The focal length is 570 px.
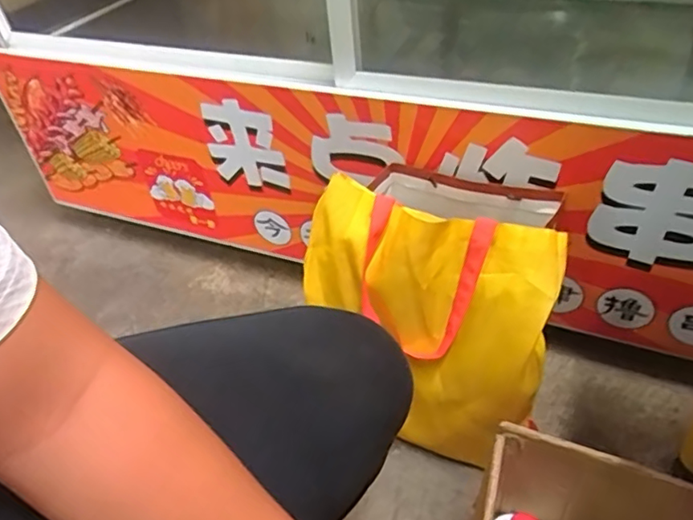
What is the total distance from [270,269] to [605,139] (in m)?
0.758

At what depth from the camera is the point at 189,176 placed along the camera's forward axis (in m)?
1.150

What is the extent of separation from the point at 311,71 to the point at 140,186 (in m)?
0.532

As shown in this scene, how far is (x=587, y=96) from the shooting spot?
74.0 centimetres

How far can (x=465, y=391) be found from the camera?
74.5cm

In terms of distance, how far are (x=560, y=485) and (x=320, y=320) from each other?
0.309m

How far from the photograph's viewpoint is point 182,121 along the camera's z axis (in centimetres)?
105.5

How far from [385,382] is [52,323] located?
25.9cm

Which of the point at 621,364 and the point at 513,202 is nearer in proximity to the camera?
the point at 513,202

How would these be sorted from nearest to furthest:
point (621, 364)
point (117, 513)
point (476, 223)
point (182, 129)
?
point (117, 513) < point (476, 223) < point (621, 364) < point (182, 129)

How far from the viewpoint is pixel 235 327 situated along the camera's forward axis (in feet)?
1.569

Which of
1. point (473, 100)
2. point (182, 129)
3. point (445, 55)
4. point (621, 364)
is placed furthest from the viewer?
point (445, 55)

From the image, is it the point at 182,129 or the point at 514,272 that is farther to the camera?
the point at 182,129

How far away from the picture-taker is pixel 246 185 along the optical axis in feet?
3.562

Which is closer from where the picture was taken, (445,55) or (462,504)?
(462,504)

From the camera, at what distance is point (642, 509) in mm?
536

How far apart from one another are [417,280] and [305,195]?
0.374m

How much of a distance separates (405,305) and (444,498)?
0.999ft

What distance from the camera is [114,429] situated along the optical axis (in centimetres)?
32.2

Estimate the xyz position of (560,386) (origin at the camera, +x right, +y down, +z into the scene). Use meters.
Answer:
(0.365, 0.215, 0.962)

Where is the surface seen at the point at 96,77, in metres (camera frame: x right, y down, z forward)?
(-0.467, -0.342, 1.083)

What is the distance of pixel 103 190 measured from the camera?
131.6cm

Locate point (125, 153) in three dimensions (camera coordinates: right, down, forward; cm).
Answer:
(-45.8, -22.1, 119.9)
